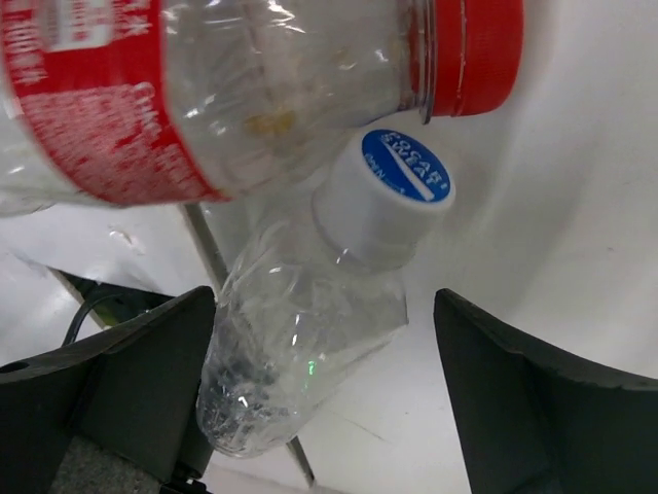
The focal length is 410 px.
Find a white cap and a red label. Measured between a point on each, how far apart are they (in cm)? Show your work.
White cap: at (386, 197), depth ~ 9.3 cm
Red label: at (94, 114), depth ~ 7.4 cm
Gap across the image ~ 5.8 cm
Depth gap = 9.3 - 7.4 = 1.9 cm
Total distance = sqrt(gap across the image**2 + depth gap**2) = sqrt(5.8**2 + 1.9**2) = 6.1 cm
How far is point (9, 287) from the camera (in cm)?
29.2
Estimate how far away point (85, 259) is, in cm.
22.0
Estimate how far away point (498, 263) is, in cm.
15.5
